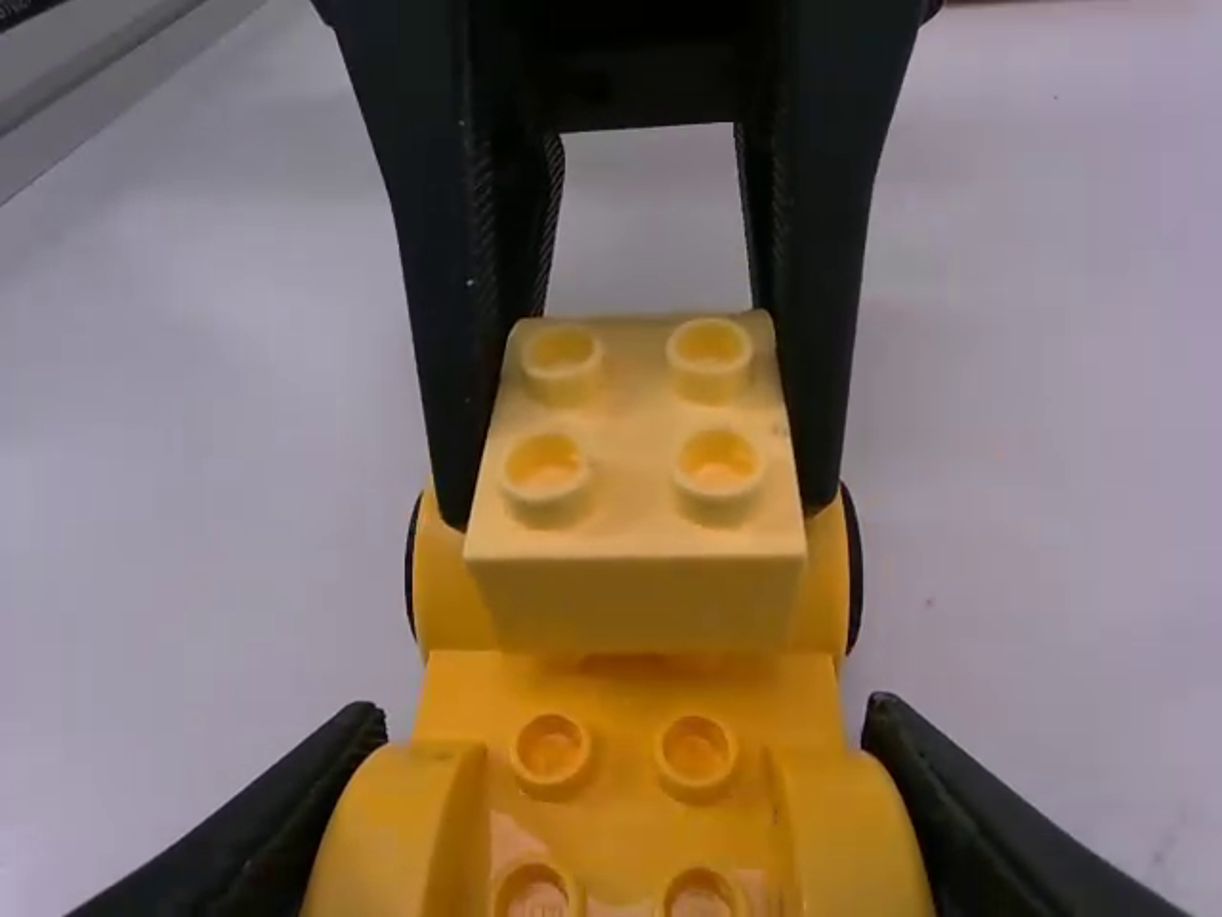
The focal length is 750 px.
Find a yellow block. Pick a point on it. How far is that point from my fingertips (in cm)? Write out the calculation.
Where the fingertips would meet: at (618, 742), depth ≈ 9.5 cm
Yellow block: at (634, 526), depth ≈ 7.3 cm
Forward = object depth - fingertip depth = 7.3 - 9.5 = -2.2 cm
Right of the fingertips ≈ 0.1 cm
Down from the fingertips ≈ -2.9 cm
Total distance = √(forward² + right² + down²) = √((-2.2)² + 0.1² + (-2.9)²) = 3.6 cm
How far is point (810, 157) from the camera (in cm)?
7.4
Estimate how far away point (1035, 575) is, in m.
0.121
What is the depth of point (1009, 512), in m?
0.130
